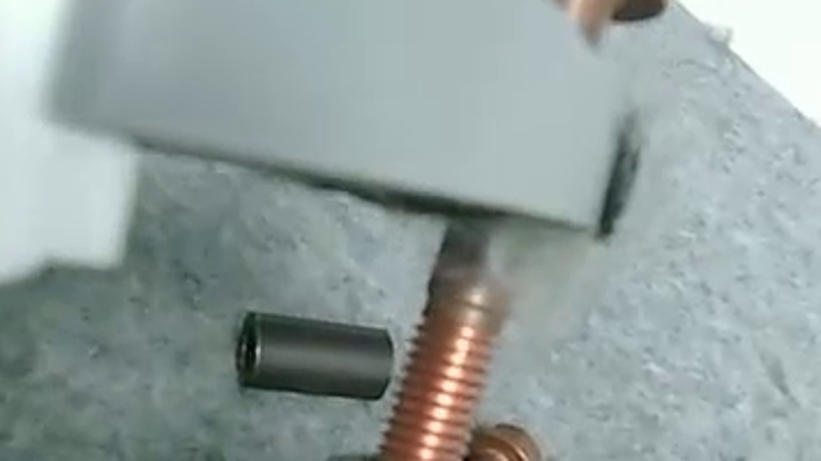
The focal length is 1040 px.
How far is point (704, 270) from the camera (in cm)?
33.9
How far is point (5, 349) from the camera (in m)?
0.212
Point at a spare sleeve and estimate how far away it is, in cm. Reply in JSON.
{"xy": [312, 353], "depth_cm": 23.0}
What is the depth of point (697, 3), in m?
0.464
